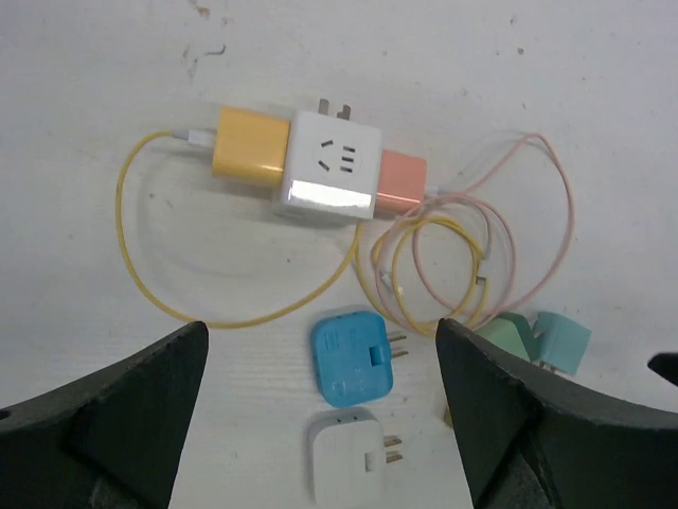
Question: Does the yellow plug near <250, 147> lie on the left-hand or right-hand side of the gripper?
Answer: left

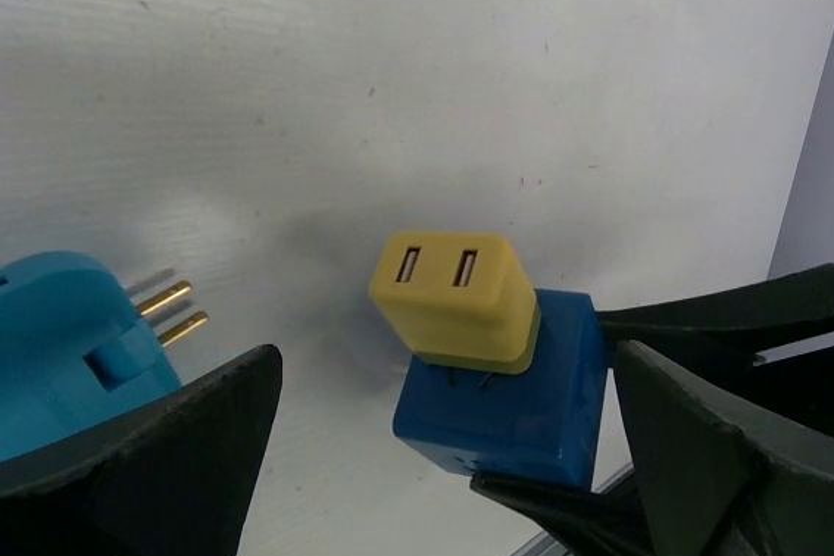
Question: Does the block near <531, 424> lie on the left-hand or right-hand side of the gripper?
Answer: right

